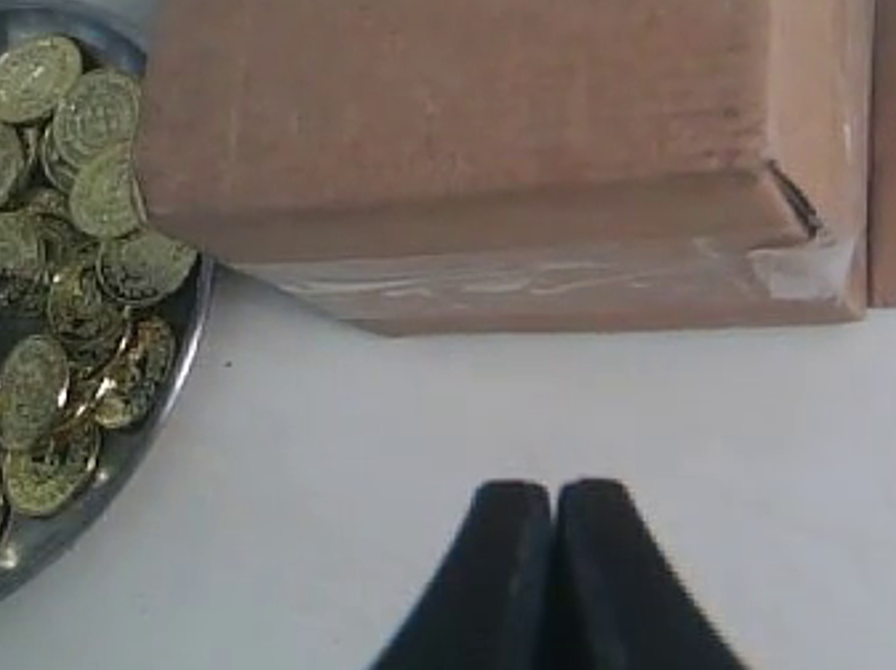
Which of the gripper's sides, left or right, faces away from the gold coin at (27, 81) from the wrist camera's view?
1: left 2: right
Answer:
2
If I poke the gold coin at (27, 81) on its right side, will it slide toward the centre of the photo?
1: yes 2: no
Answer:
2
